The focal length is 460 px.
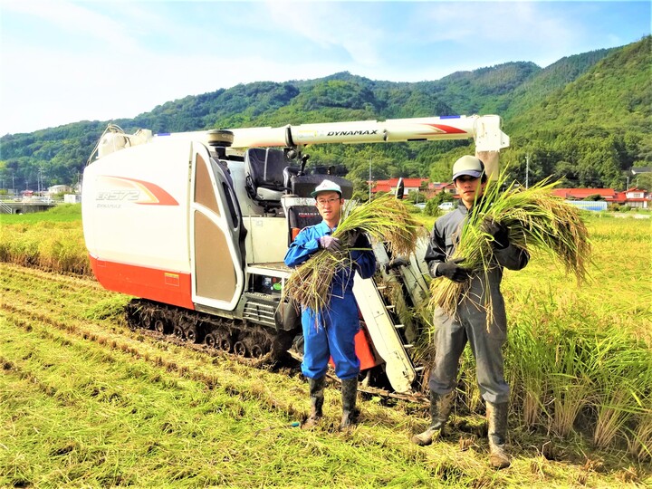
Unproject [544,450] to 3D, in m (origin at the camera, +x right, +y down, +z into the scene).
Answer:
(1.52, 1.44, 3.18)

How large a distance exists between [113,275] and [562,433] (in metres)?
5.68

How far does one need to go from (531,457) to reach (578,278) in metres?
1.26

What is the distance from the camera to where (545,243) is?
116 inches

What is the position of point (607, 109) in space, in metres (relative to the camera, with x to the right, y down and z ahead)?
(43.30, -20.85, 70.25)

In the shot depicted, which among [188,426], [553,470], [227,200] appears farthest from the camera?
[227,200]

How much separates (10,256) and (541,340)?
14.7m

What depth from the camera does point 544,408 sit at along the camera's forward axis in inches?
137

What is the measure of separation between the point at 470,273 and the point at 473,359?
1137 millimetres

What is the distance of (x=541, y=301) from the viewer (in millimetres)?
4145

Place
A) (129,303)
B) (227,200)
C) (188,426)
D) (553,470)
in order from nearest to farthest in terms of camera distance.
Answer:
(553,470)
(188,426)
(227,200)
(129,303)

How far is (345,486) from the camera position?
2.84 meters

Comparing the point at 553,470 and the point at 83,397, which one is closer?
the point at 553,470

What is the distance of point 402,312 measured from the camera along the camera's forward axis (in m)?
4.18

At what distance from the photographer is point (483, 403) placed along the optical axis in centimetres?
379

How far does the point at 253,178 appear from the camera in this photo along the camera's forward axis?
5.55m

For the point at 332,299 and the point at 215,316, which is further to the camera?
the point at 215,316

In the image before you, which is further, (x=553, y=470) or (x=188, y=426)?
(x=188, y=426)

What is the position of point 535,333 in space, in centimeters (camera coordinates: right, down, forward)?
(170, 72, 370)

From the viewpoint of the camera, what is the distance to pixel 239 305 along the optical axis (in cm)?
496

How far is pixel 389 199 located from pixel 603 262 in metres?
7.31

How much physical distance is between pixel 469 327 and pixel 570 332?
3.90 feet

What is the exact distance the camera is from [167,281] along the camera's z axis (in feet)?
18.6
